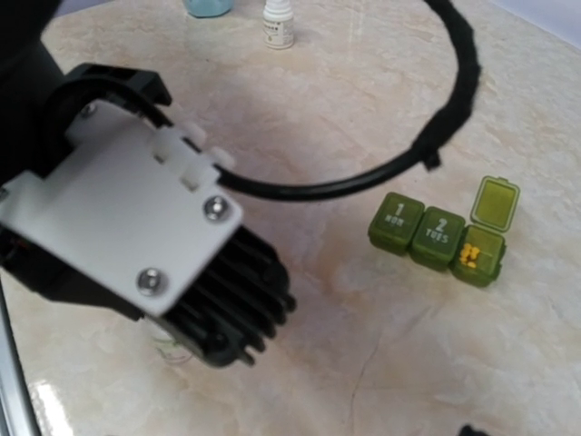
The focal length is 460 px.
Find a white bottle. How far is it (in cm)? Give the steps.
Pixel: (279, 17)
Edges: (263, 24), (292, 24)
Span in the image = 292 - 263 = 29 px
Real span: about 3.2 cm
Depth = focal length * real span / span in the image = 460 * 3.2 / 29 = 50.8 cm
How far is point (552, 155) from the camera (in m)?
0.390
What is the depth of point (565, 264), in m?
0.308
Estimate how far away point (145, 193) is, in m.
0.120
